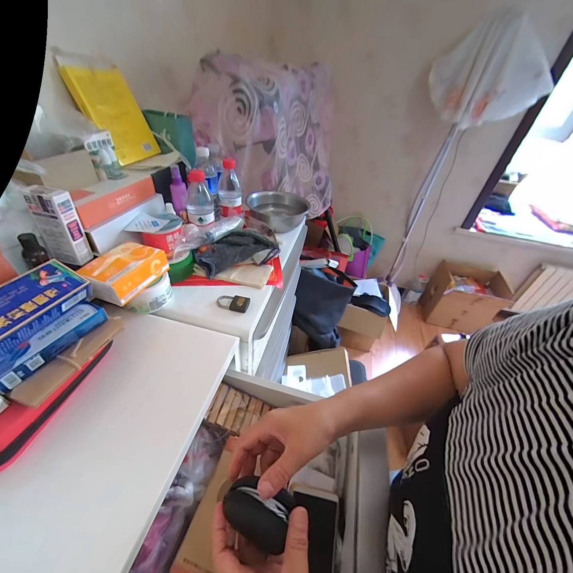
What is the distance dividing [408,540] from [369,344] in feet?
4.883

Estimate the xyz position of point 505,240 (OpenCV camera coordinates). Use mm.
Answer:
(1433, -299, 1657)

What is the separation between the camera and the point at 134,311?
0.485 meters

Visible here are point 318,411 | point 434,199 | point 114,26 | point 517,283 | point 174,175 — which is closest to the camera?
point 318,411

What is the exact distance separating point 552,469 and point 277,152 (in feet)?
2.784

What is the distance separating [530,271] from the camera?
5.570 feet

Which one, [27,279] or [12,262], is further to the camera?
[12,262]

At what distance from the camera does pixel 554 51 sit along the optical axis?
1078 mm

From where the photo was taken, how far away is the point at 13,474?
0.980 ft

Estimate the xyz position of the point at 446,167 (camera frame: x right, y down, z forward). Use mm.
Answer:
(852, -633, 1352)

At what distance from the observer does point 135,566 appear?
1.013ft

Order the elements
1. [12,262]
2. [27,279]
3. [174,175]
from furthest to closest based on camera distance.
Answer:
[174,175] > [12,262] > [27,279]

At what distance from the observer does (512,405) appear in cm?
21.3

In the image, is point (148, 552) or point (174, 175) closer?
point (148, 552)

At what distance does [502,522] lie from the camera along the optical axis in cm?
17.4

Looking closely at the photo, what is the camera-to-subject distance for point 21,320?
0.308 meters

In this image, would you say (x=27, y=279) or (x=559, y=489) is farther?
(x=27, y=279)

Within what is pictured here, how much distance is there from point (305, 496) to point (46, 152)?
28.54 inches

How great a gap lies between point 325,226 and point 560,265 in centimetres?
153.9

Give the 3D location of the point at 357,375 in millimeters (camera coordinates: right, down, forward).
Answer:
(332, 420, 1189)

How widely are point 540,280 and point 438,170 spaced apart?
1.123 meters

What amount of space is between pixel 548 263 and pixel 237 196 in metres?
2.075

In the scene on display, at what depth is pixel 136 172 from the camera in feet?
1.819
